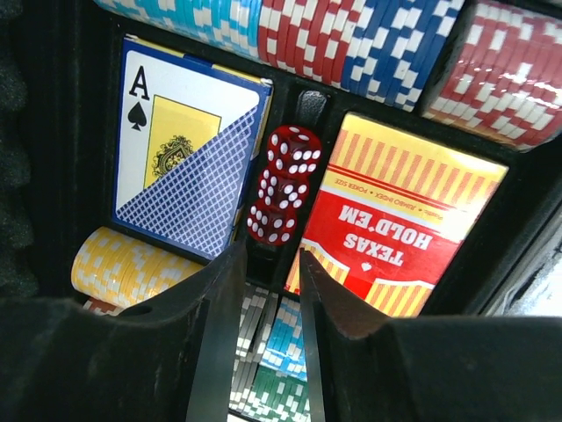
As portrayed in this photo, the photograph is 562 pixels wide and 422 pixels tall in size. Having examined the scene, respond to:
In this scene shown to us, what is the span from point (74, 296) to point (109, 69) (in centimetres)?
12.5

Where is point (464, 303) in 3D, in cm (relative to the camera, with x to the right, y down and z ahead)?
(7.7, 3.8, 14.5)

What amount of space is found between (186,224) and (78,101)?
70 mm

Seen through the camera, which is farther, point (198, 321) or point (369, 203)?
point (369, 203)

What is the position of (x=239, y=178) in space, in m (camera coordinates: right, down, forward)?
(-0.020, -0.017, 0.155)

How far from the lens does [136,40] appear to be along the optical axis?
5.49 inches

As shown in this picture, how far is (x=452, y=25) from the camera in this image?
102mm

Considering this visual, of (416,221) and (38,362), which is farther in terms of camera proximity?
(416,221)

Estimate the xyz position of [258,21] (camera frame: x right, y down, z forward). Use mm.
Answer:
(-8, -63, 111)

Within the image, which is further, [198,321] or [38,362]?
[198,321]

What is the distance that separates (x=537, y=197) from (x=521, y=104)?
37mm

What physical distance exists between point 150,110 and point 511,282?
0.170 m

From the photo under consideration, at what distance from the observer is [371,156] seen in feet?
0.453

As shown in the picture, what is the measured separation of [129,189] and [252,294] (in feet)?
0.264

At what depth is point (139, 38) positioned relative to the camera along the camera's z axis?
14.1 centimetres

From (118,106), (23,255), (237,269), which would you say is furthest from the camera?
(23,255)

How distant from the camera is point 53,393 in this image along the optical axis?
0.106 ft

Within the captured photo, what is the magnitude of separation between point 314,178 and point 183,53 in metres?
0.075

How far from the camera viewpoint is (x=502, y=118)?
0.356 feet

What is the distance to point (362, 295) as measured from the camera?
0.165m

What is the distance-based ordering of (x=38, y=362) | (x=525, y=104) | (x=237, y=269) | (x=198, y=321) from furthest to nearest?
1. (x=237, y=269)
2. (x=525, y=104)
3. (x=198, y=321)
4. (x=38, y=362)

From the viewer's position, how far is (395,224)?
147 mm

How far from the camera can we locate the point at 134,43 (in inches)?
5.50
